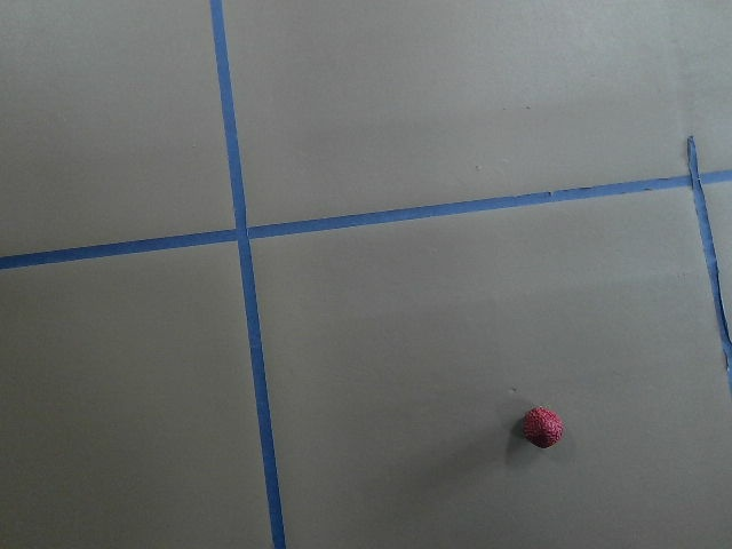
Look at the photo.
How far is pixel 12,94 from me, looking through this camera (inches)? 17 in.
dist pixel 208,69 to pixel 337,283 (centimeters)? 21 cm.
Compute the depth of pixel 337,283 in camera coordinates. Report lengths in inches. 17 in.
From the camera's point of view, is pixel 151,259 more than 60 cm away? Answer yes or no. No.
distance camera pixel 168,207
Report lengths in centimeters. 44 cm.
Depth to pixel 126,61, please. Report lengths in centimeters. 45 cm.
